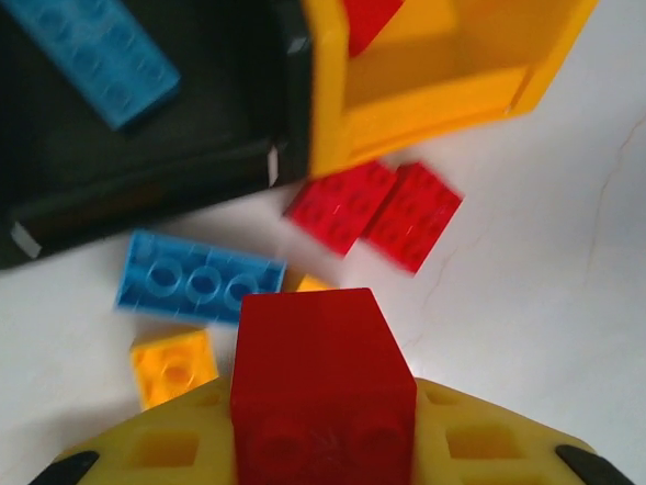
Prompt: Is the red brick located at (324, 397) set back farther from the camera than the long blue brick located at (82, 46)? True or false?
Response: false

Prompt: How far apart, point to point, are the black bin located at (221, 57) and the long blue brick located at (82, 46), in cm? Round it. Tell me briefly.
Response: Best guess: 6 centimetres.

Prompt: Which would the camera see as farther away: the black bin located at (221, 57) or point (601, 106)? Tell me briefly.
Response: Point (601, 106) is the more distant one.

Prompt: Which lies at a shorter distance from the camera: point (558, 390) or point (242, 349)? Tell me briefly.
Response: Point (242, 349).

Prompt: How far from the camera would you say point (133, 395) is, in cm? Round it. Tell me briefly.
Response: 19 centimetres from the camera.

Prompt: Please determine how far apart the red brick located at (324, 397) and point (370, 326) are. Report lengths in cm. Round it. Tell me briefly.
Response: Looks like 2 centimetres.

Prompt: Taking depth into account, what's the distance between point (466, 81) and point (416, 215), in cm? Round it. Tell me briefly.
Response: Around 6 centimetres.

